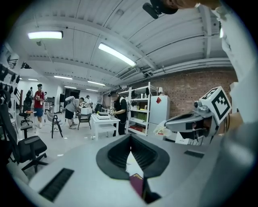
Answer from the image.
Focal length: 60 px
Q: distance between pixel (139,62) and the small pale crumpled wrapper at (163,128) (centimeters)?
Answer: My estimate is 256.3cm.
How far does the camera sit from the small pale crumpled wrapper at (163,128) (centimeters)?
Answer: Maybe 16.2cm.
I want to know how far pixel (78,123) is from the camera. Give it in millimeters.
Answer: 2490mm or so.
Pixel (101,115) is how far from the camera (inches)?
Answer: It's roughly 54.6in from the lens.
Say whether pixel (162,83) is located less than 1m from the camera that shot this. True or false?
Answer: false
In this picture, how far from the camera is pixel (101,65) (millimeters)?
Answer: I'd say 2389mm.
